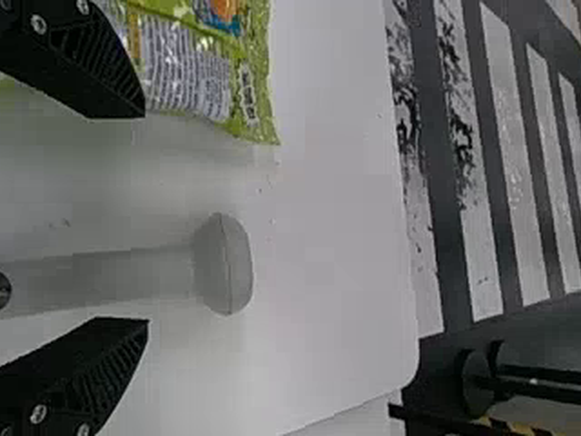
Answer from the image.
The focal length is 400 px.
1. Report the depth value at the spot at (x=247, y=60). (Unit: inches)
12.5 inches
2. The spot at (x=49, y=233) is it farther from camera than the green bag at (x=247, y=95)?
no
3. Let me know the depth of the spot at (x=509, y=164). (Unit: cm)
282.9 centimetres
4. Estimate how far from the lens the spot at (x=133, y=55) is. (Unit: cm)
23.5 centimetres
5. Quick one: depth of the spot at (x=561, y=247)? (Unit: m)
3.352 metres
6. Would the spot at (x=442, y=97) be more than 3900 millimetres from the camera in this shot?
no
